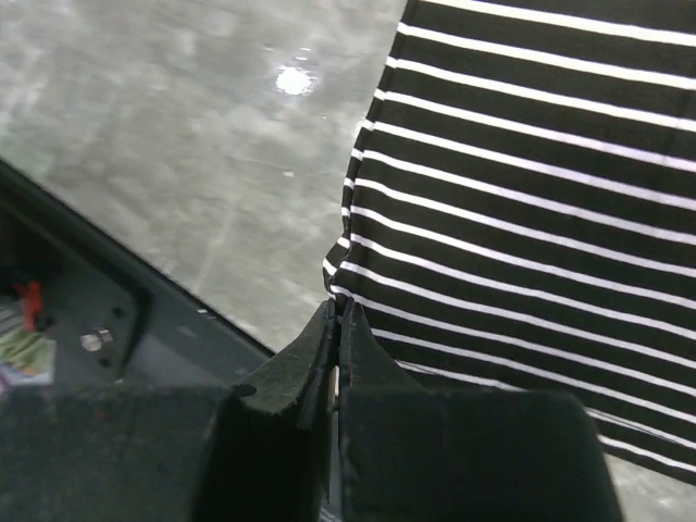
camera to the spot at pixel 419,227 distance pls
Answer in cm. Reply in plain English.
Its depth is about 15.2 cm.

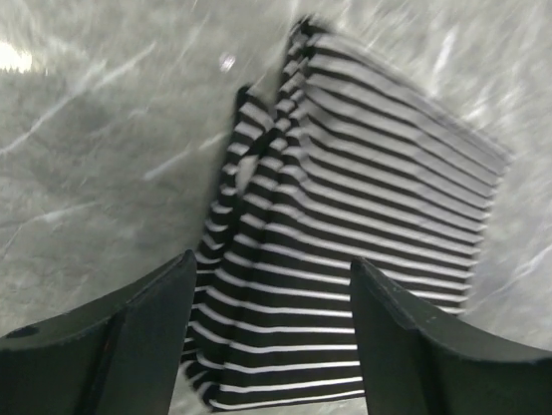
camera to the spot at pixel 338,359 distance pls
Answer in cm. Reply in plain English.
Its depth is about 23.7 cm.

